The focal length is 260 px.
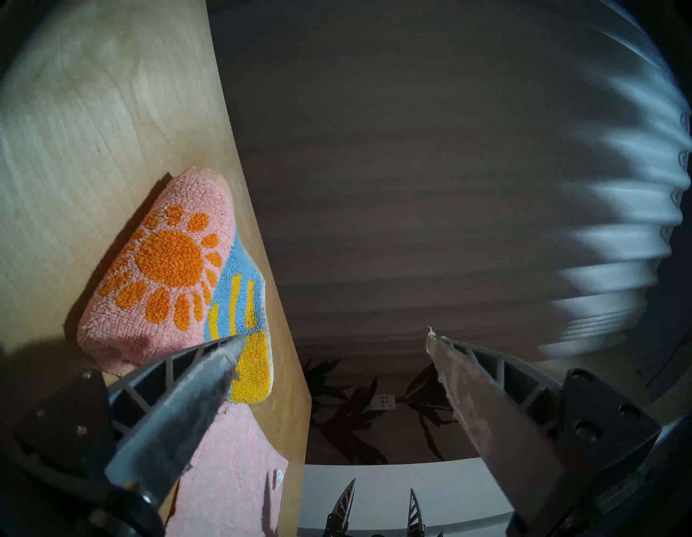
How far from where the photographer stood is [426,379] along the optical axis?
4.309ft

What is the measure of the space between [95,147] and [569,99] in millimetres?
1244

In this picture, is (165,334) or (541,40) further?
(541,40)

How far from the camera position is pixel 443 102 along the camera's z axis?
30.45 inches

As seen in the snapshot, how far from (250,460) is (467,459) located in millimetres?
814

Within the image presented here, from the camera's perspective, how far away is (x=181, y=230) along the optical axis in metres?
0.174

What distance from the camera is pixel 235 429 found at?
0.310 meters

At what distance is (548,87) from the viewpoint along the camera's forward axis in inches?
28.16

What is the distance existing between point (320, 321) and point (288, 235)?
486 millimetres

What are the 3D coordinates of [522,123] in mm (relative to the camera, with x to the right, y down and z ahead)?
(622, -489, 796)

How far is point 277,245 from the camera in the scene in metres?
1.072

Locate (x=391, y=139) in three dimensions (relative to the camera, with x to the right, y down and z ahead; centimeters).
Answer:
(16.7, -41.9, 84.2)

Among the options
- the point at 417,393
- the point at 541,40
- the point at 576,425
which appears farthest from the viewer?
the point at 417,393

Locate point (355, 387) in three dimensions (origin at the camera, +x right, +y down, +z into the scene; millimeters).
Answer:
(72, 611, 1299)

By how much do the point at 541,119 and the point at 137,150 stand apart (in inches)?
44.37

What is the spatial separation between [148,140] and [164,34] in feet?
0.385

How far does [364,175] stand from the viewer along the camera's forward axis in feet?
2.987

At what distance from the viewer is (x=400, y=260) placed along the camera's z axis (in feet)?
3.619

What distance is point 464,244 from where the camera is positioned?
1.058 m

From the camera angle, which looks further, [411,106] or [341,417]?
[341,417]

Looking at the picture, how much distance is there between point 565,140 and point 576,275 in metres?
0.726

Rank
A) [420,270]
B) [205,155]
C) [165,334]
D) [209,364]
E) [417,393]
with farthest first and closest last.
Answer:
[417,393], [420,270], [205,155], [165,334], [209,364]
